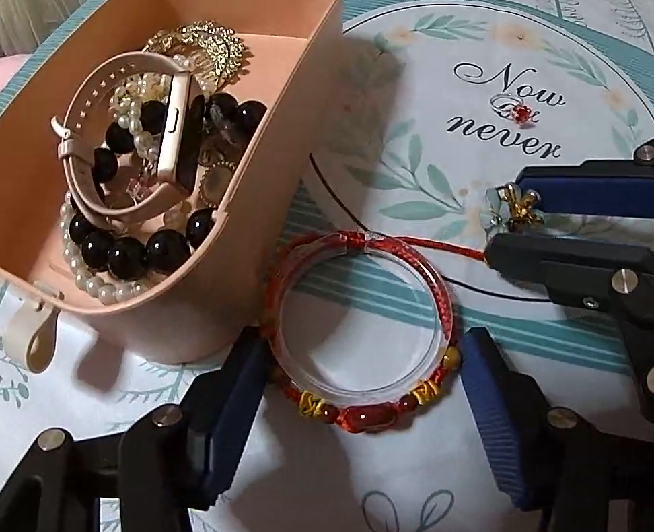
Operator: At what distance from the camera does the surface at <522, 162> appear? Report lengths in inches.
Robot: About 6.2 in from the camera.
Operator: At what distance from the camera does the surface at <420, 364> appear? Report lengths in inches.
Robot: About 4.9 in from the camera.
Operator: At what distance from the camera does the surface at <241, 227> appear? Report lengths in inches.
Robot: About 4.3 in from the camera.
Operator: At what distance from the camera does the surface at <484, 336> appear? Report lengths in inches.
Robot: About 4.4 in from the camera.
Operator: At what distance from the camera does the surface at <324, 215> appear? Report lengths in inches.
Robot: About 5.9 in from the camera.
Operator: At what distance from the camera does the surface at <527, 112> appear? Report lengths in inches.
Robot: About 6.6 in from the camera.
